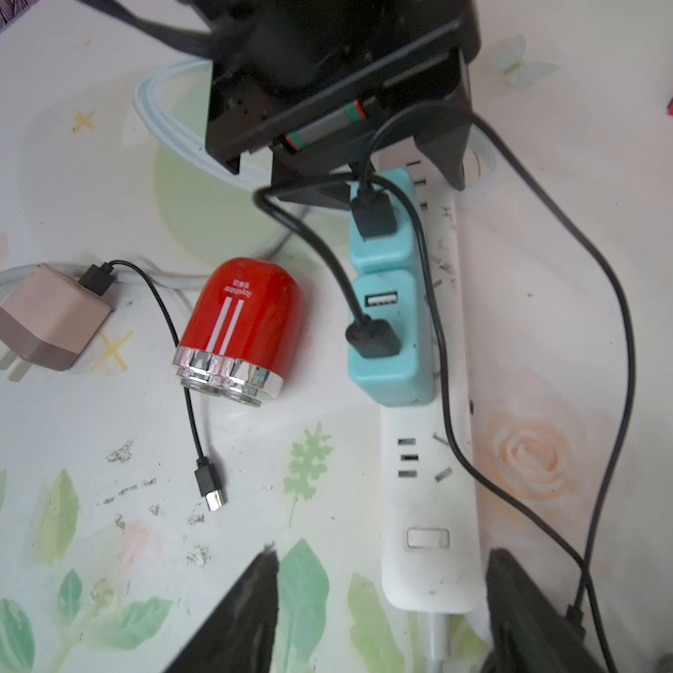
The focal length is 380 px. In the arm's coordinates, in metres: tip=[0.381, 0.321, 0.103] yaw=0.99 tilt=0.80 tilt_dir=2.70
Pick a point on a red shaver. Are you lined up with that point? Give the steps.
Red shaver: pixel (239, 326)
Where the gripper would land if lowered straight down: (405, 536)
Offset right in the picture ≈ -0.081 m
Offset up in the picture ≈ 0.087 m
Picture right, in the arm's axes = (cos(yaw), sin(yaw)) = (cos(0.99), sin(0.99)) = (0.549, 0.836)
Picture up, in the arm's axes = (-sin(yaw), cos(yaw)) = (-0.836, 0.549)
Move = offset right · picture right + offset up · picture up = -0.081 · (0.549, 0.836) + 0.087 · (-0.836, 0.549) = (-0.117, -0.020) m
Target = tip + move = (0.381, 0.321) + (-0.117, -0.020) = (0.264, 0.301) m
Distance to move = √((-0.117)² + (-0.020)²) = 0.119 m
Lined up (within 0.02 m)? 0.119 ≥ 0.02, so no
